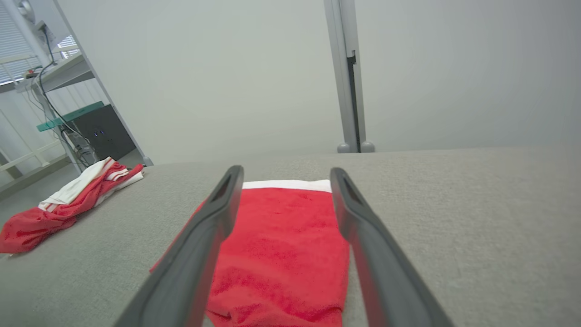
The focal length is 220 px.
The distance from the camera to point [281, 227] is 20.8 centimeters.
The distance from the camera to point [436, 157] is 32.6 centimeters.
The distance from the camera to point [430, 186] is 26.6 centimeters.
